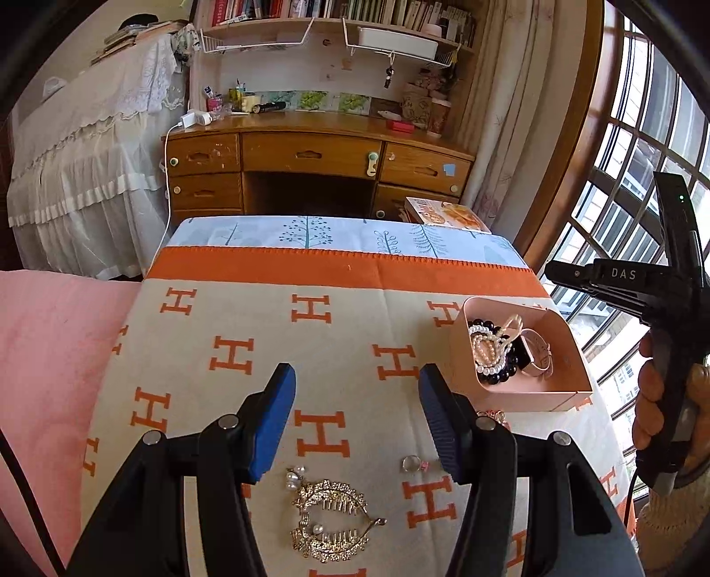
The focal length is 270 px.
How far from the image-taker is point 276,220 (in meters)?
0.451

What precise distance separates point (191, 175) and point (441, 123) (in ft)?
3.384

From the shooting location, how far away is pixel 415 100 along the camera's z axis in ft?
3.286

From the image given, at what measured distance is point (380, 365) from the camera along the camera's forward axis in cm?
28.1

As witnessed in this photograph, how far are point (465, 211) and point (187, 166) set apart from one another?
103.8 centimetres

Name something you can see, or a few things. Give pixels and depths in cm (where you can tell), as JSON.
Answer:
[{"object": "pink box", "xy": [527, 391]}, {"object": "H-pattern blanket", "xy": [266, 337], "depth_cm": 28.5}, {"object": "watch", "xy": [535, 352]}]

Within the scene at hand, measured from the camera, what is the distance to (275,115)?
37.55 inches

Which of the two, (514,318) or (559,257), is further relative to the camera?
(559,257)

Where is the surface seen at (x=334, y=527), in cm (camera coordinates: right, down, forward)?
(-1.5, 18.2, 16.4)

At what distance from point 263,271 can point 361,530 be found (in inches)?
12.69

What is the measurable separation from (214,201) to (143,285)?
77.2cm

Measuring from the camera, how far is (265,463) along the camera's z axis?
0.238ft

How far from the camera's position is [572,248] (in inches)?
30.18

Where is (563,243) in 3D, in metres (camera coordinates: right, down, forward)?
(0.751, -0.209, 0.749)

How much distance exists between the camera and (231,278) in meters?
0.337

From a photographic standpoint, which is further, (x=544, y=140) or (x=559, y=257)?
(x=559, y=257)

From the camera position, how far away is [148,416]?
196 millimetres

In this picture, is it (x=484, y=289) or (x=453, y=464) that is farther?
(x=484, y=289)
